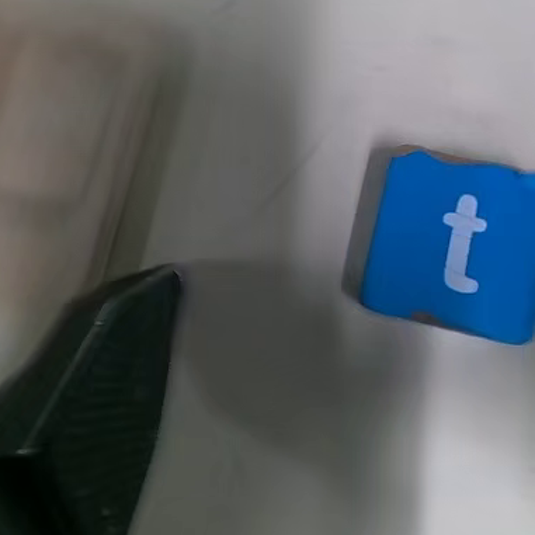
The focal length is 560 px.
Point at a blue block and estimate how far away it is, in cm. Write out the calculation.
Position in the image: (458, 260)
Endpoints: (445, 327), (476, 162)
Apparent size = √((476 − 445)² + (327 − 162)²) = 168 px
Actual size ≈ 3.1 cm
Distance from the camera = focal length × actual size / apparent size = 560 × 3.1 / 168 = 10.3 cm
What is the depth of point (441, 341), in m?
0.11
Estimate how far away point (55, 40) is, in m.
0.11
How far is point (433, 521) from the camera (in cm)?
10.5
